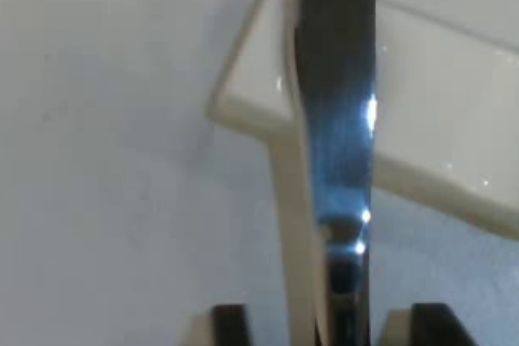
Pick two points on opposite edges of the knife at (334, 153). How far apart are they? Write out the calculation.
True size: about 1.3 cm
Endpoints: (306, 154), (371, 153)
Apparent size = sqrt((371 - 306)^2 + (154 - 153)^2) = 65 px
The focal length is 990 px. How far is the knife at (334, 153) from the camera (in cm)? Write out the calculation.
Distance from the camera = focal length * true size / apparent size = 990 * 1.3 / 65 = 19.8 cm
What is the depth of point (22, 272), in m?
0.22
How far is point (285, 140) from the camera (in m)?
0.22
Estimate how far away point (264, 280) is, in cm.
21.6
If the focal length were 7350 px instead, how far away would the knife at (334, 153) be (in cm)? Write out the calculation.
Distance from the camera = focal length * true size / apparent size = 7350 * 1.3 / 65 = 147.0 cm
